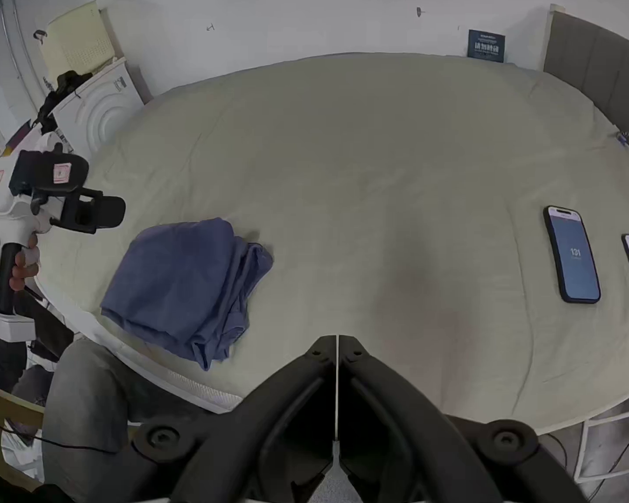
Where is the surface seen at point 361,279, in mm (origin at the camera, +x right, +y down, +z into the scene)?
(51, 31, 270)

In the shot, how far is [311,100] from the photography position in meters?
0.543

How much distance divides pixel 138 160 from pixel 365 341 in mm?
754

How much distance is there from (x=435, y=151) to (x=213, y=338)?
416 mm

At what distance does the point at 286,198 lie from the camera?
0.358 metres

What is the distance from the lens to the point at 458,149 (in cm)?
34.7

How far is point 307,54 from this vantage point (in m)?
0.902

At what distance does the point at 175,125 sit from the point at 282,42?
663mm

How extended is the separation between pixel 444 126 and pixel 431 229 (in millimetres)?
256

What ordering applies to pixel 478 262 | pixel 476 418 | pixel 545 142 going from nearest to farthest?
pixel 476 418 < pixel 478 262 < pixel 545 142

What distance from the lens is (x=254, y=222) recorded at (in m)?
0.345

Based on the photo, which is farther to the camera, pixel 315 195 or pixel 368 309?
pixel 315 195

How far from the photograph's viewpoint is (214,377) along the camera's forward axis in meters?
0.247

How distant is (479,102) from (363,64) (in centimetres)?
46.1

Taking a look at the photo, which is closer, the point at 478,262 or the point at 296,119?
the point at 478,262

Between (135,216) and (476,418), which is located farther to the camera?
(135,216)

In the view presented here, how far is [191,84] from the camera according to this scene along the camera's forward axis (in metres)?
1.028

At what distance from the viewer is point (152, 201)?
440mm

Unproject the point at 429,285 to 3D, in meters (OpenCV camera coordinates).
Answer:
(0.123, 0.039, 0.248)

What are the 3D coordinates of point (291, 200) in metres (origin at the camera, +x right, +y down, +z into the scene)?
(-0.034, -0.073, 0.354)

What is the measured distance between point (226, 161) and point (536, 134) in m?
0.638

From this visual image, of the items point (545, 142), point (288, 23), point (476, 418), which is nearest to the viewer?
point (476, 418)

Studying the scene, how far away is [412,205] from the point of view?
30.7 cm
